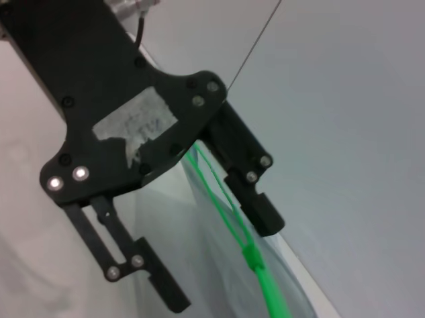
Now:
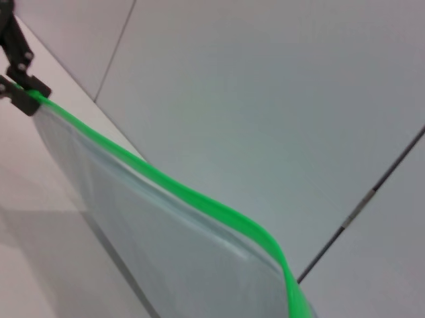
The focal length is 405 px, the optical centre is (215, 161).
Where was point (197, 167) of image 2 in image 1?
[308, 220]
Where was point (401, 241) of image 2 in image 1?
out of view
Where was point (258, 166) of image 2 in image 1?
[385, 234]
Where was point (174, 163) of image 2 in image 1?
[282, 211]
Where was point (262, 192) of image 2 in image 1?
[388, 264]
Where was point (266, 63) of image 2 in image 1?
[410, 123]
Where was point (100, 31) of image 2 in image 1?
[219, 66]
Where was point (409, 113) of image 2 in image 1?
out of view
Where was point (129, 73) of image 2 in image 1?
[244, 111]
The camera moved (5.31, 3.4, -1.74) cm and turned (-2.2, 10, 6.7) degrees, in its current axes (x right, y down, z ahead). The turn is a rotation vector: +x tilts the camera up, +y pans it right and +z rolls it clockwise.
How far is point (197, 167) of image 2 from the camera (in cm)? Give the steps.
Same point in image 1: (308, 220)
Lens distortion: small
With the camera's turn undone = (308, 220) rotated by (2.2, -10, -6.7) degrees = (241, 196)
Shift in x = 241 − 197 = 44 px
Pixels from centre = 241 − 215 = 26 px
Depth = (focal length × move right − pixels from centre × move ahead) / shift = (405 × 5.31 − 26 × (-1.74)) / 44 = (2150.55 − (-45.24)) / 44 = 2195.79 / 44 = 49.9 cm
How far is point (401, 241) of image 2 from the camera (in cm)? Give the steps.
Same point in image 1: out of view, so can't triangulate
Depth by eye ≈ 34.4 cm
